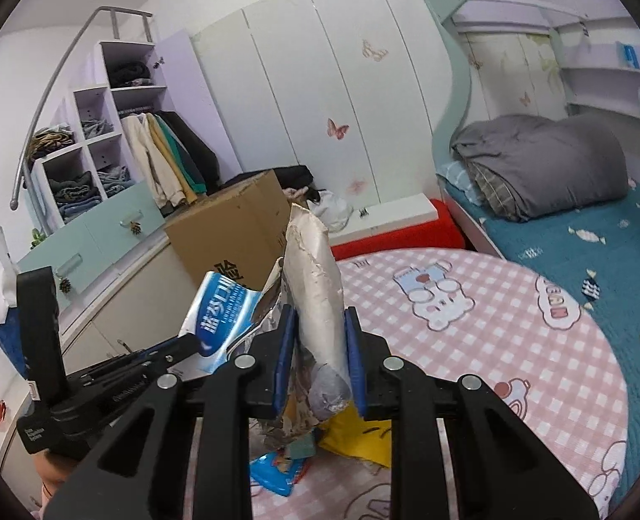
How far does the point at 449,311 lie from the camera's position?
0.893 feet

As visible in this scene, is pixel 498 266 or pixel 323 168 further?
pixel 323 168

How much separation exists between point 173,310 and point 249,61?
1.37 metres

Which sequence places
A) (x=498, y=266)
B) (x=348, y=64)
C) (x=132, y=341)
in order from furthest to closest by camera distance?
(x=348, y=64), (x=132, y=341), (x=498, y=266)

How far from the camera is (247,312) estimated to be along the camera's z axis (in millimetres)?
236

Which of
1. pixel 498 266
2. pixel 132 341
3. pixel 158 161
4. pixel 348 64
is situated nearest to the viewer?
pixel 498 266

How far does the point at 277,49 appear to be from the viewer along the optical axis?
107.4 centimetres

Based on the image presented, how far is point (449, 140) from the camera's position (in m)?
1.20

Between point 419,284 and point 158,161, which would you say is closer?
point 419,284

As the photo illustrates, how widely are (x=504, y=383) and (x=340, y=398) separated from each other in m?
0.19

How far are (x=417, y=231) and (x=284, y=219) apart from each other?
626 mm

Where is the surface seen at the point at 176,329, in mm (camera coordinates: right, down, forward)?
(-590, 292, 931)

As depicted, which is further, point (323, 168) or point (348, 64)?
point (323, 168)

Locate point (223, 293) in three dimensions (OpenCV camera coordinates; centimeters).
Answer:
(-9.1, 3.2, 23.5)

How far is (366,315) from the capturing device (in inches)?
12.70

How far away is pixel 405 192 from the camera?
143.9 centimetres

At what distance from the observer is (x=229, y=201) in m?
0.83

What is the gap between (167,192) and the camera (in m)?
1.03

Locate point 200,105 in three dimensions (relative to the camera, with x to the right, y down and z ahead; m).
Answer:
(-0.711, -0.906, 1.218)

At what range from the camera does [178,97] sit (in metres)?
1.18

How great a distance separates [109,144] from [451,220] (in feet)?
5.68

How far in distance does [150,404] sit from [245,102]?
1582mm

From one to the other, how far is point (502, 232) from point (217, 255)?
1.07 m
